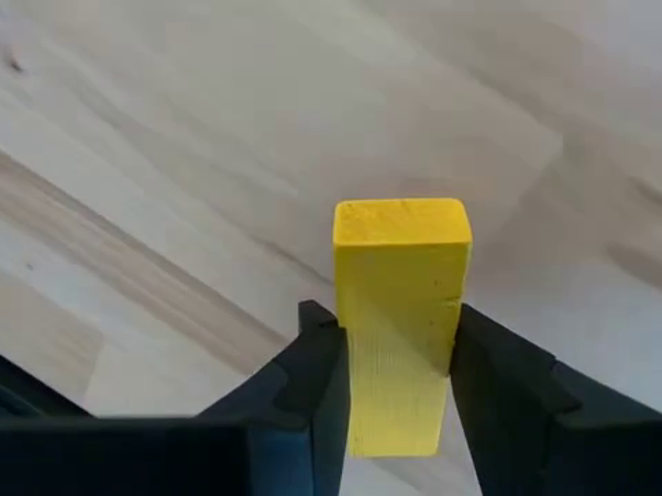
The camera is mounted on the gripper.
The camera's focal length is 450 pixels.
Operator: i need the depth for the spot at pixel (280,69)
Use centimetres.
Robot: 12.1 centimetres
Operator: please estimate depth for the spot at pixel (44,376)
Use centimetres.
Robot: 21.6 centimetres
Operator: Is the spot at pixel (305,380) at a shallower depth than the spot at pixel (37,185)?
Robot: yes
Operator: Of the spot at pixel (90,119) and the spot at pixel (58,288), which sits deeper in the scene?
Robot: the spot at pixel (58,288)
Operator: Compute the norm of the vector from the spot at pixel (58,288) to the spot at pixel (44,376). Use centimetres.
Robot: 5.7 centimetres
Operator: Please determine how far apart the spot at pixel (305,380) and the spot at pixel (280,69) are. Use centimetres.
Robot: 8.6 centimetres
Operator: How far away does the spot at pixel (239,368) sit from the point where this was shot (centimetres)?
Robot: 16.8 centimetres
